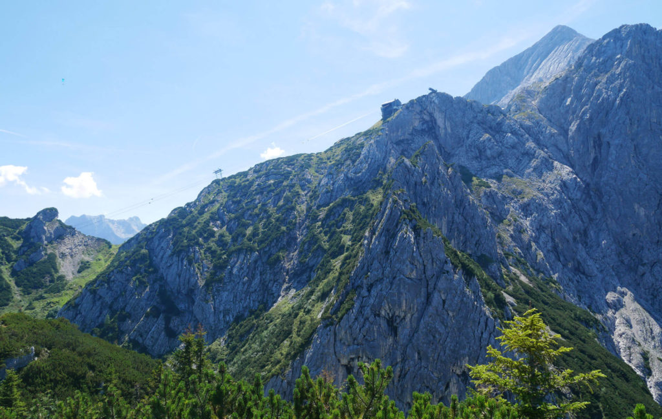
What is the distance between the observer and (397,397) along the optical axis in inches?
2142

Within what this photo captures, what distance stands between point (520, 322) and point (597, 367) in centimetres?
7524

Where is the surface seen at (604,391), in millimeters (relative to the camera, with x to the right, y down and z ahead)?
(55861, 37218, 58656)

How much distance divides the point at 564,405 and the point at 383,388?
30.4 feet

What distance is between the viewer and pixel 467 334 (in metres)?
56.6

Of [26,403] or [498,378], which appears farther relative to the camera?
[26,403]

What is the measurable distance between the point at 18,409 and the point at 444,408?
49.7 metres

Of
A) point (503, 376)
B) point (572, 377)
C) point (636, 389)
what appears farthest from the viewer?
point (636, 389)

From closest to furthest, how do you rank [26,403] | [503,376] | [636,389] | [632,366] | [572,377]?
[572,377], [503,376], [26,403], [636,389], [632,366]

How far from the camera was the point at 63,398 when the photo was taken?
4978 centimetres

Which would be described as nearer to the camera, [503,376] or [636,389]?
[503,376]

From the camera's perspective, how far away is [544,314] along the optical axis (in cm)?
7375

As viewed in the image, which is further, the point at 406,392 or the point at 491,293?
the point at 491,293

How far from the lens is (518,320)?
1691 centimetres

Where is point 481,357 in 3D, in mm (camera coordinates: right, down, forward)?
(28349, 27983, 54094)

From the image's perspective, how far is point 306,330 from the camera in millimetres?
70188

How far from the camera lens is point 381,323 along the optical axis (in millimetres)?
60375

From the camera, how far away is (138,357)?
250 feet

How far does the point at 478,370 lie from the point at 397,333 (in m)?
45.3

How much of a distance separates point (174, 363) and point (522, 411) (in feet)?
115

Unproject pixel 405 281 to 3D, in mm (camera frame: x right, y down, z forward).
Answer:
(16223, 15661, 62312)

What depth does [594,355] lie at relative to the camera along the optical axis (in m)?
68.7

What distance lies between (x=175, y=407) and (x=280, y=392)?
1903 inches
